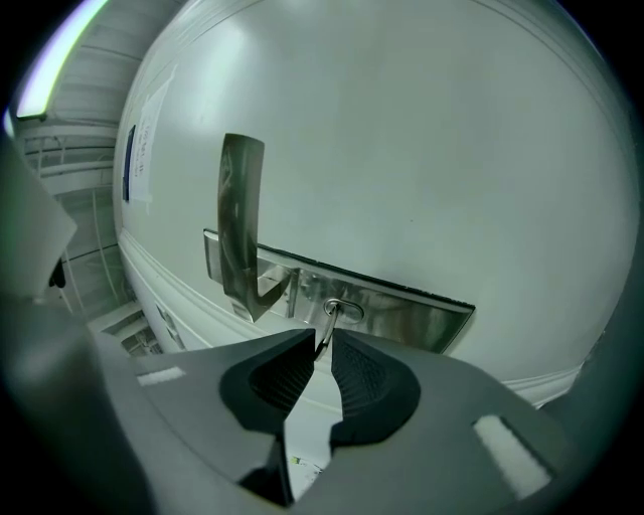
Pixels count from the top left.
Report the depth value at the spot at <455, 306>. Roughly is fine. Spell it out. Answer: eleven centimetres
Work out how far the spot at <315, 157> is from the camera's viewpoint. Roughly is fine. Spell it out. Answer: eleven centimetres
Can you tell if the spot at <196, 308> is closer to the camera than the spot at <226, 165>? Answer: no
